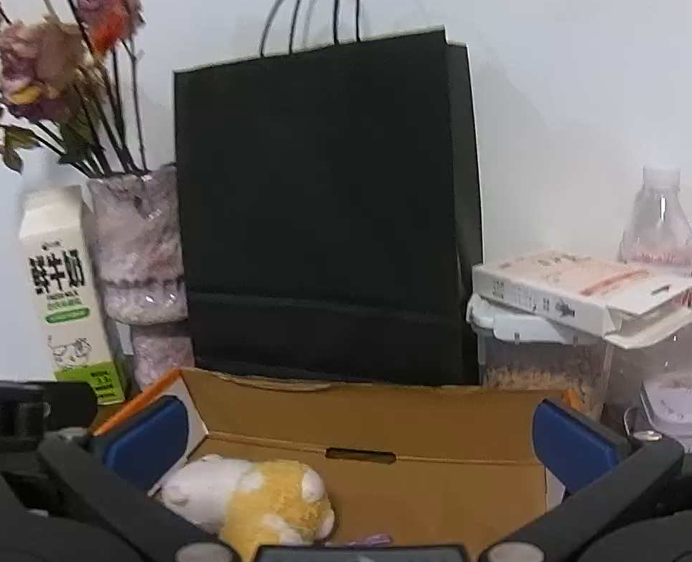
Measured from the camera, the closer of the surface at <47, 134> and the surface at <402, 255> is the surface at <402, 255>.
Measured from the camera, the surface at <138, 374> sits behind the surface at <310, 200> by 0.138 metres.
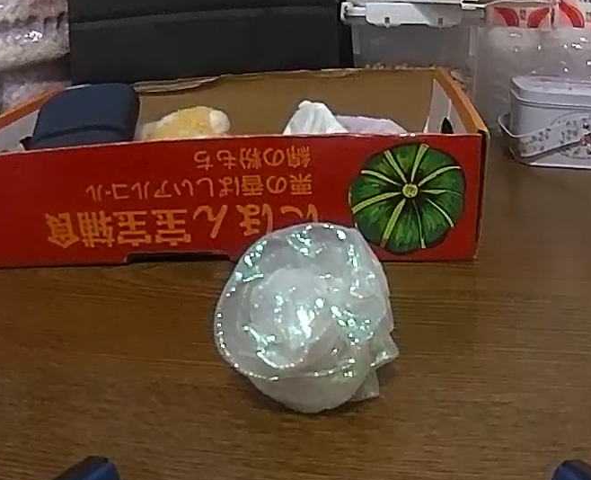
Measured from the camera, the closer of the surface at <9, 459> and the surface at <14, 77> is the surface at <9, 459>.
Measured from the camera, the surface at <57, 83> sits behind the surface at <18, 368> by 0.348 metres.
